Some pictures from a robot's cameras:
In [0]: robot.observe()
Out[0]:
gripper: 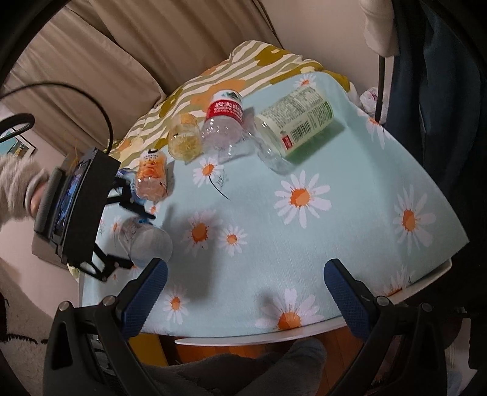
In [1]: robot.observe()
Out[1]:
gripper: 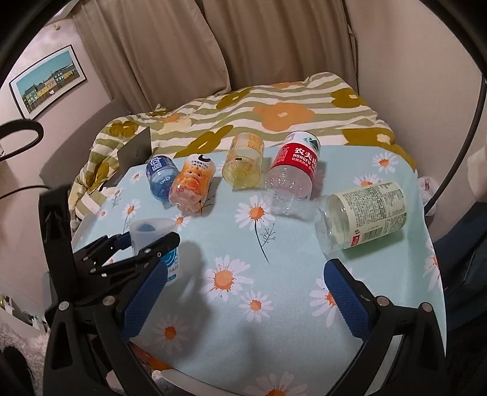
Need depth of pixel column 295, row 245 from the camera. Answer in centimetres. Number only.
21.9

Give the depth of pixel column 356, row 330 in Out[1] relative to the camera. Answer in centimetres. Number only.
6.2

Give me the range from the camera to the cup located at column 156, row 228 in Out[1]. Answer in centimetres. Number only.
20.1

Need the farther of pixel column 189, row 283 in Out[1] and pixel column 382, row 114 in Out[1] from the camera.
pixel column 382, row 114 in Out[1]

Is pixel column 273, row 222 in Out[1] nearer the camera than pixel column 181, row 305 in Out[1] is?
No

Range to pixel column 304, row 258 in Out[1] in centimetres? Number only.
20.5

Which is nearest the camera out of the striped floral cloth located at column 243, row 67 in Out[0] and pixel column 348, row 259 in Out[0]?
pixel column 348, row 259 in Out[0]

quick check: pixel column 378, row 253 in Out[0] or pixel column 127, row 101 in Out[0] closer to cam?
pixel column 378, row 253 in Out[0]

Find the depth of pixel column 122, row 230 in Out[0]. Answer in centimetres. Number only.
21.2

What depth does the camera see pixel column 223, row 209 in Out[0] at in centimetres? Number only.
24.0

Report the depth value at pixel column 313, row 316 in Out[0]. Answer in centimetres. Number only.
13.7

